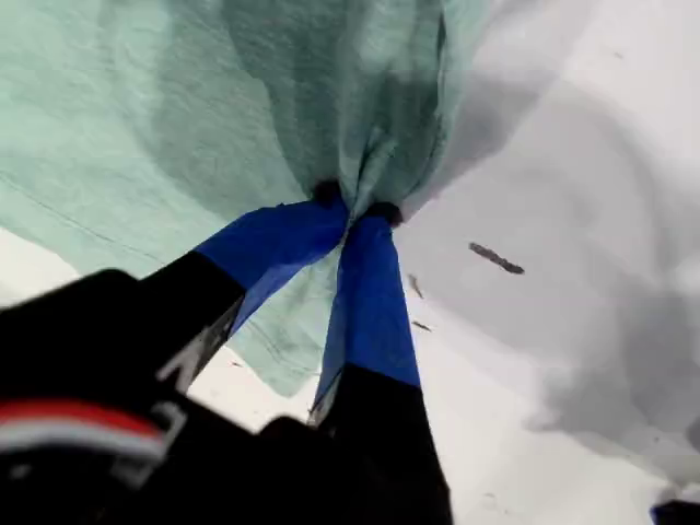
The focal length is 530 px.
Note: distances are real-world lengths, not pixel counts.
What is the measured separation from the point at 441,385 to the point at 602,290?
0.07 metres

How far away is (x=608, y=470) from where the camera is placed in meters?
0.19

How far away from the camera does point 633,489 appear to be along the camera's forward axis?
0.19 metres

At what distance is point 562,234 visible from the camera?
12.3cm

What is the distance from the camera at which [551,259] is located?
0.13m

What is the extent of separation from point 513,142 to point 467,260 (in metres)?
0.04

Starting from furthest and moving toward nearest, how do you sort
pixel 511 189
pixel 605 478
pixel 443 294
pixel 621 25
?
pixel 605 478
pixel 443 294
pixel 511 189
pixel 621 25

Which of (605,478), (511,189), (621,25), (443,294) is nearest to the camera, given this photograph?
(621,25)

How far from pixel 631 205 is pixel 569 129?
0.073 feet

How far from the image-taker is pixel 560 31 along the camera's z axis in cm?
9.4

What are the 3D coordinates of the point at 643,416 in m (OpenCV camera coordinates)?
(0.089, 0.046, 0.162)

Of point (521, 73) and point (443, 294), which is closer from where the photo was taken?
point (521, 73)

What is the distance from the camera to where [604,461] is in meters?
0.19

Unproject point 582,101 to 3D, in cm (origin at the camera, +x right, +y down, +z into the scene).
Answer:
(4.4, -3.0, 10.1)

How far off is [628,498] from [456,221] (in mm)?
138

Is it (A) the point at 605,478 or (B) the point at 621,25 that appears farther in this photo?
(A) the point at 605,478

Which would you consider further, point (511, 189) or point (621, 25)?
point (511, 189)

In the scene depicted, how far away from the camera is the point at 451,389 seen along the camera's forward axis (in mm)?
188

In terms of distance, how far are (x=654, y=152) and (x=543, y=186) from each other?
0.02 meters

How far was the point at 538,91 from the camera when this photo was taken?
0.335 ft

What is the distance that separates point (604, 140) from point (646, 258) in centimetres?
3.3

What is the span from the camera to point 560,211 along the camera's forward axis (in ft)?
0.39

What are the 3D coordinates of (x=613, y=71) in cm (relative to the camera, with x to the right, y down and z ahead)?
(4.7, -3.4, 9.6)
